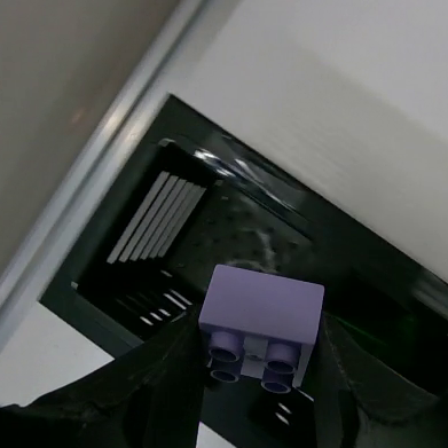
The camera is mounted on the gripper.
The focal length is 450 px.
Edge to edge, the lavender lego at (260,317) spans 3.1 centimeters.
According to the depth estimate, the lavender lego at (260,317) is 12.0 centimeters from the camera.
